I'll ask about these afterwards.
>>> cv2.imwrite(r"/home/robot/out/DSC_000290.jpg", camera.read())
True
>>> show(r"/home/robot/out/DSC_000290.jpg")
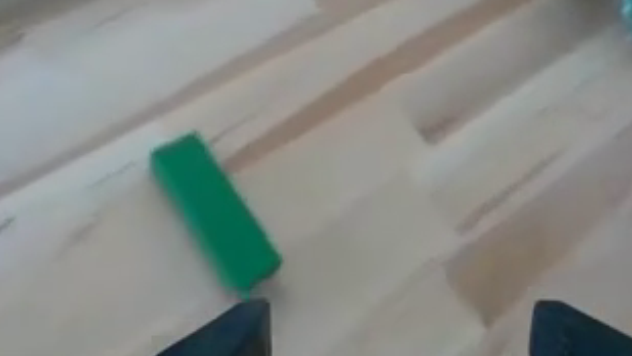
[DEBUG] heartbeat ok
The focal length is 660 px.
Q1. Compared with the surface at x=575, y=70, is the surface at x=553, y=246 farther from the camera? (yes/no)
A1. no

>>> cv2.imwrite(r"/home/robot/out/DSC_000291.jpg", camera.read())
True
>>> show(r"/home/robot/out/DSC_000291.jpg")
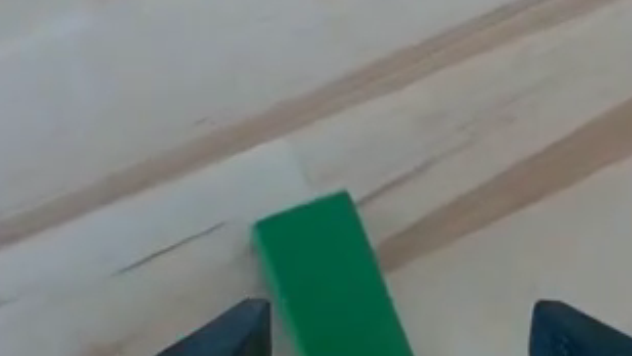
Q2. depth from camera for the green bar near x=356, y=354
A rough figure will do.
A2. 15 cm

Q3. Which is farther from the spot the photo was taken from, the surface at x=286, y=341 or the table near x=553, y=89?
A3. the table near x=553, y=89

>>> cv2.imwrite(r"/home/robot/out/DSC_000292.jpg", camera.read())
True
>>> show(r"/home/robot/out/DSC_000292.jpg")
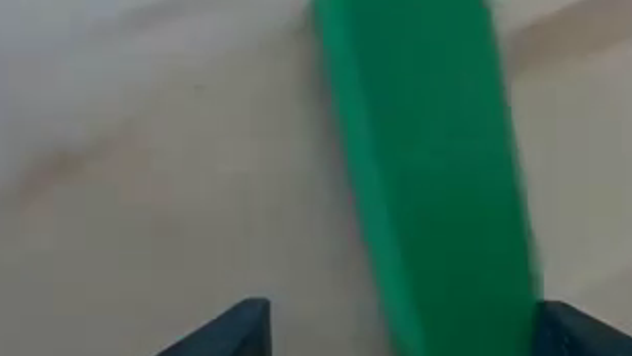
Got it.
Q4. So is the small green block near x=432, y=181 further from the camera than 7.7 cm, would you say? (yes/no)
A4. yes

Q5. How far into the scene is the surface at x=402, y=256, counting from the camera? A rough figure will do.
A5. 11 cm

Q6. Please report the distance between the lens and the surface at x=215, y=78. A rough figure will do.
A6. 11 cm

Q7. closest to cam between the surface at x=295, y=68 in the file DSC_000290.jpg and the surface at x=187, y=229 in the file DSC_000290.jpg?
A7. the surface at x=187, y=229 in the file DSC_000290.jpg

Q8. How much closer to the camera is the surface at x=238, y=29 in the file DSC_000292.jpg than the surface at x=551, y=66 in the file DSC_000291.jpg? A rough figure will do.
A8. 8 cm

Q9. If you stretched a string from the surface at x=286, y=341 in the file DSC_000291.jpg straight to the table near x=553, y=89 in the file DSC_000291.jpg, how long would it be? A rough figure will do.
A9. 10 cm

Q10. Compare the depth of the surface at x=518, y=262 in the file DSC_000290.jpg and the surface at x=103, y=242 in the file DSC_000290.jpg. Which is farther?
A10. the surface at x=518, y=262 in the file DSC_000290.jpg

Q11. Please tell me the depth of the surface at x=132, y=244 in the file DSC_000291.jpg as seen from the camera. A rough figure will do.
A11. 16 cm

